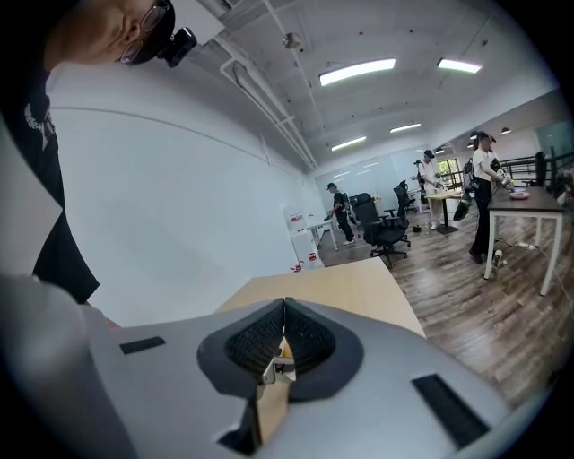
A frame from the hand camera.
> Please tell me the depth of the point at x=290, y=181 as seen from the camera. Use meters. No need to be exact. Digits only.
2.8
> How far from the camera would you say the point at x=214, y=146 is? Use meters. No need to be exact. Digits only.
1.0
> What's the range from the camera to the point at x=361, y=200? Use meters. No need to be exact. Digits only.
1.9
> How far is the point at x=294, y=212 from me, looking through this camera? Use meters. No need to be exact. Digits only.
2.0
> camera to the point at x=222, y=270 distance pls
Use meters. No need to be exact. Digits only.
0.9
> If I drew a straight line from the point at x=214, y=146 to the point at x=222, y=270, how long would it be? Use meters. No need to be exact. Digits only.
1.1
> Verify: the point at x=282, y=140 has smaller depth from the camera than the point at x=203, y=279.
no
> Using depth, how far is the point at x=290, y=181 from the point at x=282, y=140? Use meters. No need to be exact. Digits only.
1.4
